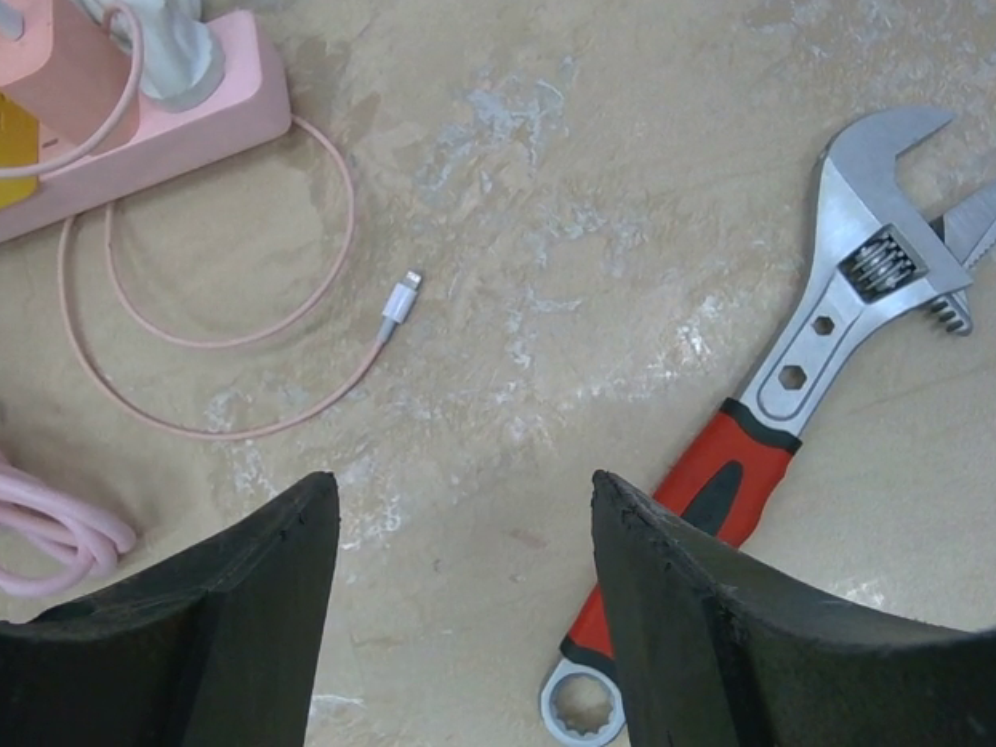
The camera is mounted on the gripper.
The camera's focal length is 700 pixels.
### I want to add a text label beside the pink power block seen at (188, 138) on its side facing the gripper. Should it go to the right or left of the pink power block seen at (188, 138)?
A) right B) left
A

### To bring the pink power block seen at (188, 138) and the gripper together by moving only the gripper, which way should it go in the camera view: right or left?
A) left B) right
A

### Which side of the image centre has room free of the pink plug seen at (56, 69), right or left?
A) right B) left
A

### Is it false that the pink plug seen at (56, 69) sits left of the photo's centre?
A) yes B) no
B

